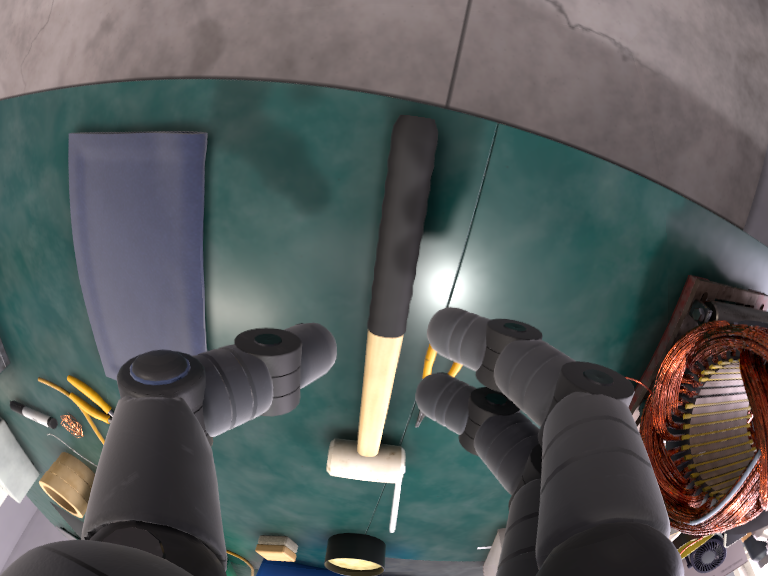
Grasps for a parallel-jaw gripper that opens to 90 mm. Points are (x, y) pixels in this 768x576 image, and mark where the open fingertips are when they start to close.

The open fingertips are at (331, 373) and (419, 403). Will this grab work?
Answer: Yes

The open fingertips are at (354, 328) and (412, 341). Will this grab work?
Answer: Yes

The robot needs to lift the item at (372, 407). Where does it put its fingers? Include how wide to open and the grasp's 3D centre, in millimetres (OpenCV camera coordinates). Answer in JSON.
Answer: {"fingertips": [[352, 330], [420, 334]], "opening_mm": 46, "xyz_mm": [2, 30, 243]}

